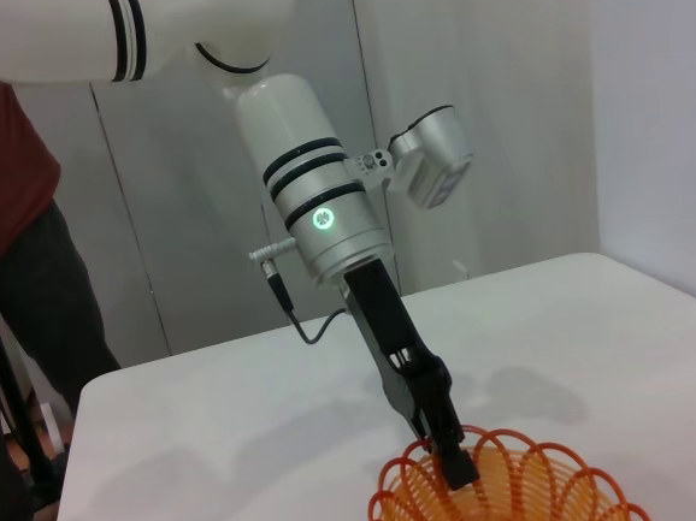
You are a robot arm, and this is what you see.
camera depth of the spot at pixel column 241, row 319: 80.3in
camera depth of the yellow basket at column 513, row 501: 16.8in
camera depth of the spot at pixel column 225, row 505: 20.6in
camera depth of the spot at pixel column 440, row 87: 57.0in
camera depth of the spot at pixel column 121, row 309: 77.2in
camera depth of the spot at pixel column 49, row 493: 68.6in
